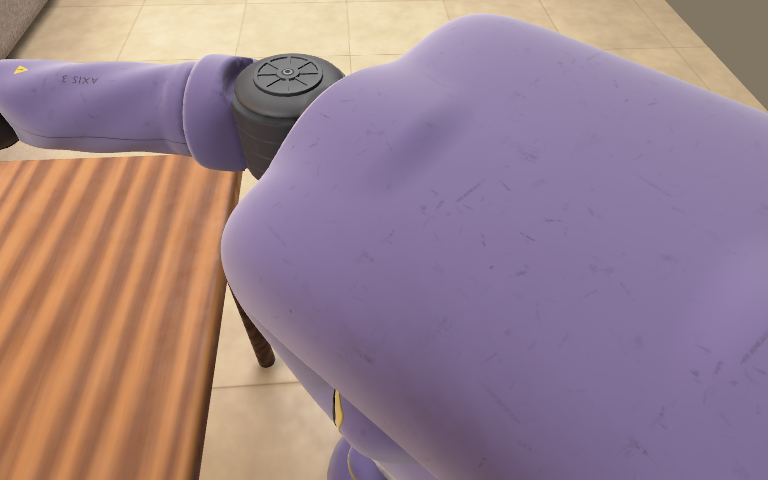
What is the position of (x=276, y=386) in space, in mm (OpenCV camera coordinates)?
(-321, 437, 1462)

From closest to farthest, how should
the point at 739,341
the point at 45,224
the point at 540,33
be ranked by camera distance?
the point at 739,341 < the point at 540,33 < the point at 45,224

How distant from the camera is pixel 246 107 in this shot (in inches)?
15.88

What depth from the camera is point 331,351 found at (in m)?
0.293

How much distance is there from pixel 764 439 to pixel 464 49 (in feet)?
1.038

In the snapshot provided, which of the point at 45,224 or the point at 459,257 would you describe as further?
the point at 45,224

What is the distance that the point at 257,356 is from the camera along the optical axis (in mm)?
1448

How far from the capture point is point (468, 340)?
0.265 metres

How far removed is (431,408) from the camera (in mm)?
260

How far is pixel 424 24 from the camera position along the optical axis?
2829 mm

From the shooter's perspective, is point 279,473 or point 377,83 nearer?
point 377,83

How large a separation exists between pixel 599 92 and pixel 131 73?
1.279ft

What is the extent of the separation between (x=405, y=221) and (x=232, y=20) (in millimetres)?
2933

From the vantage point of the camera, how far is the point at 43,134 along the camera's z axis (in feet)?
1.459

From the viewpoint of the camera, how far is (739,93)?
2.463m

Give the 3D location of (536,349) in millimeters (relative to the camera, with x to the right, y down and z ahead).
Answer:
(80, 58, 258)

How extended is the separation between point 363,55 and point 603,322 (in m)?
2.572

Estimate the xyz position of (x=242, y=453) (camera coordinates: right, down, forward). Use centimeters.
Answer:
(-38.7, 58.4, 134.1)

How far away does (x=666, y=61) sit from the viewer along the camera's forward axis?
263.6 centimetres

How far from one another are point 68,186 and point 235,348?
2.599 ft

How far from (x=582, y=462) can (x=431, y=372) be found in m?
0.082

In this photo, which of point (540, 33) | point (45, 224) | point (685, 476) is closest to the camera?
point (685, 476)

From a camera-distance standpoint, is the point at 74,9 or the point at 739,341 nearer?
the point at 739,341
